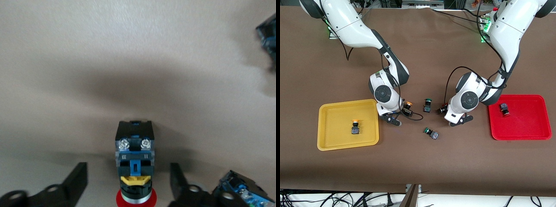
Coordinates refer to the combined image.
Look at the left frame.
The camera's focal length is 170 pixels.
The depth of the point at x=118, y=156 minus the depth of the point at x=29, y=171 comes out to -4.3 cm.
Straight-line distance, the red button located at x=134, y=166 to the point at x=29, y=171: 12.1 cm.
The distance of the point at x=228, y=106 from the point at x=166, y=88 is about 6.1 cm.
